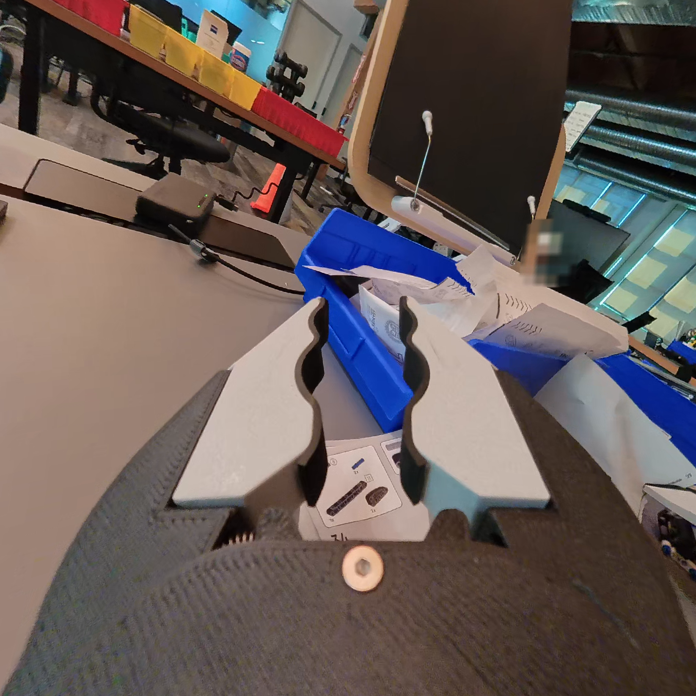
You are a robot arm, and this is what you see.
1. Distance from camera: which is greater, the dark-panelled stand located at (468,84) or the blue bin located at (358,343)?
Looking at the dark-panelled stand located at (468,84) and the blue bin located at (358,343), the one further back is the dark-panelled stand.
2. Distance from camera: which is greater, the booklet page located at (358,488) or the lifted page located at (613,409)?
Looking at the booklet page located at (358,488) and the lifted page located at (613,409), the one further back is the lifted page.
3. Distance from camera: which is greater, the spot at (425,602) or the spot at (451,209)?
Looking at the spot at (425,602) and the spot at (451,209), the one further back is the spot at (451,209).
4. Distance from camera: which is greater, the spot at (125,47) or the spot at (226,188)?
Looking at the spot at (125,47) and the spot at (226,188), the one further back is the spot at (226,188).
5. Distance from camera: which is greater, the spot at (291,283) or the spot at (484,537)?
Looking at the spot at (291,283) and the spot at (484,537), the one further back is the spot at (291,283).
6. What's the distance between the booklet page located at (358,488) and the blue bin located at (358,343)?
The real-world distance between the booklet page located at (358,488) and the blue bin located at (358,343) is approximately 104 mm.
